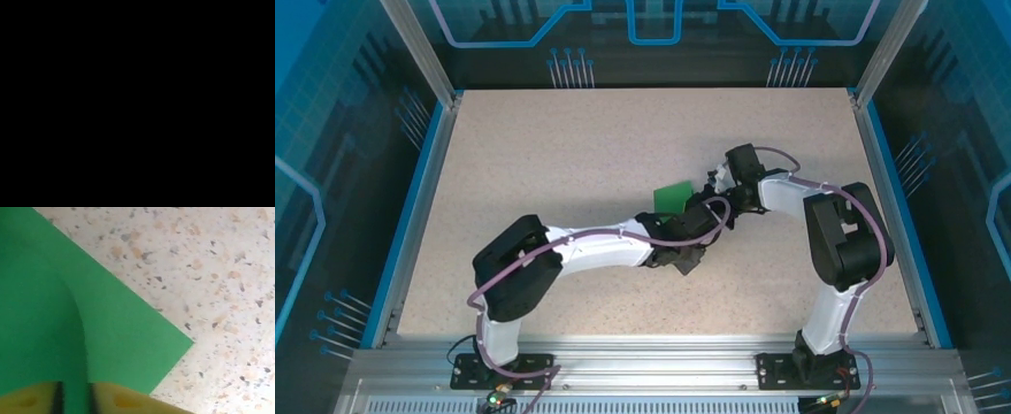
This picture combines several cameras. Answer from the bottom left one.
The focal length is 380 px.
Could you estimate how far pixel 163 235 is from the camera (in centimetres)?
13.4

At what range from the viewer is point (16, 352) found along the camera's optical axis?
133 millimetres

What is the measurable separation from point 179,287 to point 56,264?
44 millimetres

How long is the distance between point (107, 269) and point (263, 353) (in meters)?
0.060

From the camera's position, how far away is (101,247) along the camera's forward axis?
0.134 metres

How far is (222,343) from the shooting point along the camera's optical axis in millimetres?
138

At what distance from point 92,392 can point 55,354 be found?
52mm

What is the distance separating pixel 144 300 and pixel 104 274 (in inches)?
0.65

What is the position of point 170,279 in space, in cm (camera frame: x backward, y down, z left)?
(-13.5, -1.1, -1.1)

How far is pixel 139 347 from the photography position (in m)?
0.135

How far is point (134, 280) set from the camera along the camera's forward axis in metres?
0.135

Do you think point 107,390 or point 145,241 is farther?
point 145,241

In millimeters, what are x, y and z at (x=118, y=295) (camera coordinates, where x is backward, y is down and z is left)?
(-134, -5, 7)

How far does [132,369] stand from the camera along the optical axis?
0.135 m

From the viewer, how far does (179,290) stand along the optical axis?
5.34 inches

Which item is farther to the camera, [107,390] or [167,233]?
[167,233]

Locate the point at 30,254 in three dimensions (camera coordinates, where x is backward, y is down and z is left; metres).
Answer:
(-0.131, -0.020, 0.038)

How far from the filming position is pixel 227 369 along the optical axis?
0.454 feet

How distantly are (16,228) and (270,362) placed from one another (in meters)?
0.099
